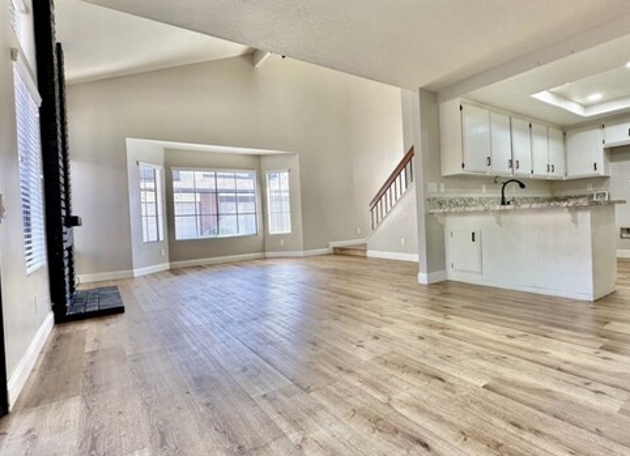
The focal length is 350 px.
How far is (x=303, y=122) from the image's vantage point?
27.0 ft

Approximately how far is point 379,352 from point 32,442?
1.80 metres

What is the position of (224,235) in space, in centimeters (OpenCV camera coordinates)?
(-194, 15, 799)

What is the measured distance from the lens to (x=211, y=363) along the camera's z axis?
2427mm

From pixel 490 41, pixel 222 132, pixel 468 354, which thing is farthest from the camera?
pixel 222 132

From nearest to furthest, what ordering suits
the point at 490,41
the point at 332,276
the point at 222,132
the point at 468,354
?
the point at 468,354 < the point at 490,41 < the point at 332,276 < the point at 222,132

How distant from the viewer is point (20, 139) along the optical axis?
283 cm

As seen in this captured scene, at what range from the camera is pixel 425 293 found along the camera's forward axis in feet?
12.8

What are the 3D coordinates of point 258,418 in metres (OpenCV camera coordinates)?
(-0.25, 0.89, 1.72)

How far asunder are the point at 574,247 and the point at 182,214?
6.82m

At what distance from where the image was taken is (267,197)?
8316 mm

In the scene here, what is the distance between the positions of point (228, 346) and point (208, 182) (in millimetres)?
5622

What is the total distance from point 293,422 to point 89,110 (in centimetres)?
651

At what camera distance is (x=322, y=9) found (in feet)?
8.62

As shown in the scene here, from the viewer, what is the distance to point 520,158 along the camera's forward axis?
4935 mm

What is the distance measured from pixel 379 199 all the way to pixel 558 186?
350 cm

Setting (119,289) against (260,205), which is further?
(260,205)

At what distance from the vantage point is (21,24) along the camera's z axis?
3.22 meters

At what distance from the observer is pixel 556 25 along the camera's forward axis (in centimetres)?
272

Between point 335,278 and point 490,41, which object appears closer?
point 490,41

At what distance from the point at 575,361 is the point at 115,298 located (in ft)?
15.2

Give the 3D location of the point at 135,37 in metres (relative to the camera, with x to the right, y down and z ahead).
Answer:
(-2.36, -2.56, 4.85)
